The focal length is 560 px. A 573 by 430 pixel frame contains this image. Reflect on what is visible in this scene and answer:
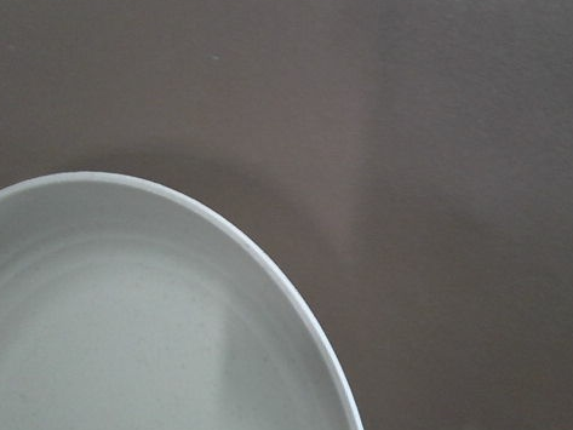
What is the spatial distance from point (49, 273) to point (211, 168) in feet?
0.229

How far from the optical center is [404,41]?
19.3cm

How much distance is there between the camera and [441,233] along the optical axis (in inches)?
7.25

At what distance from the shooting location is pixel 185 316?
195mm

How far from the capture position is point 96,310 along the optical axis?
0.675ft

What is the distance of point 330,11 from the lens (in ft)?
0.657

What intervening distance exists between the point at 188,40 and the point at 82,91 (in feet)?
0.153

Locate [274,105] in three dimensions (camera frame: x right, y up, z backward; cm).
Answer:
(-0.4, 3.9, -20.3)

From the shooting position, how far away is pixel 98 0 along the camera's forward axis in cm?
22.4

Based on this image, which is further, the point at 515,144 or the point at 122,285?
the point at 122,285

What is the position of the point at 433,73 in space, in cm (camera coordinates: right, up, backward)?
(5.0, 4.9, -18.9)

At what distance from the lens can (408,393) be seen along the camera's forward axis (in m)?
0.183

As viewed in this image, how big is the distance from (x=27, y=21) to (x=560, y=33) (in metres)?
0.202

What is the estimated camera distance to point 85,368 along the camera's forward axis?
0.678 feet

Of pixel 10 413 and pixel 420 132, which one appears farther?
pixel 10 413

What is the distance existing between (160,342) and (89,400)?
36 mm

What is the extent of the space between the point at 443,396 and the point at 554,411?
0.112 ft

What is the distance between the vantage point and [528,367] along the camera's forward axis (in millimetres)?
174

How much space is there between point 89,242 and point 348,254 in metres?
0.092

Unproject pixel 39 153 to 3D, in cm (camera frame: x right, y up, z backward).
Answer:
(-9.7, 2.4, -22.6)
